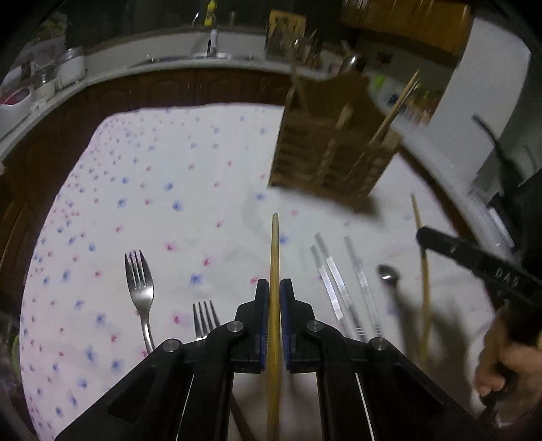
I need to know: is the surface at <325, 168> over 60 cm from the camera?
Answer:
no
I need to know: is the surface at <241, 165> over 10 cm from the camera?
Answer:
yes
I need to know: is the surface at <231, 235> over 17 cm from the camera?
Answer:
yes
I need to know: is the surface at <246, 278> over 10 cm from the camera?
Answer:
yes
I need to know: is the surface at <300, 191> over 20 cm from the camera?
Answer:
yes
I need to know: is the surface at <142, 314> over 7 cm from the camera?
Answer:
yes
